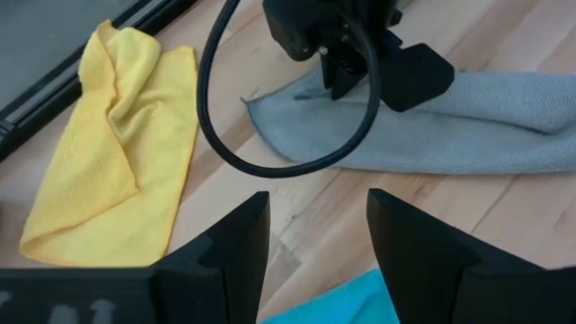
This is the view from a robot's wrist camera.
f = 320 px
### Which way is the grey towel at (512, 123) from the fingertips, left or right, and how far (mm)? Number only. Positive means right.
+201

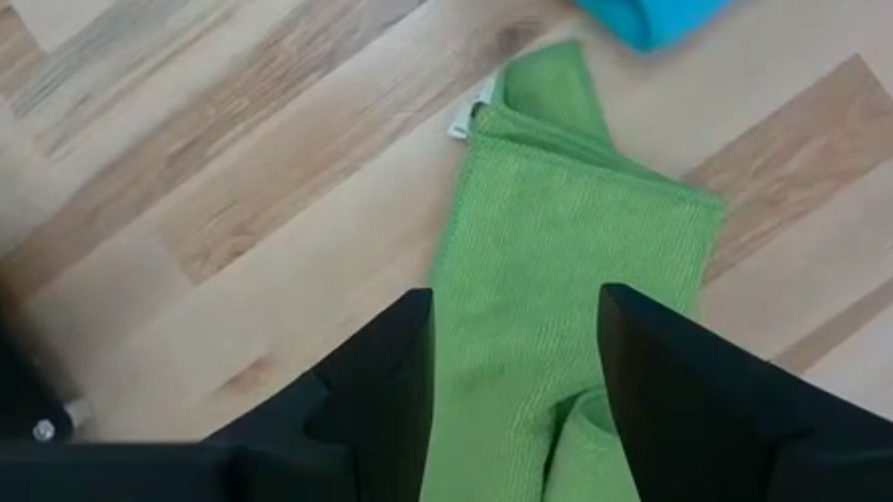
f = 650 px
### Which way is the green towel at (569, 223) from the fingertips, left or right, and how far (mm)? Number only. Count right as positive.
+39

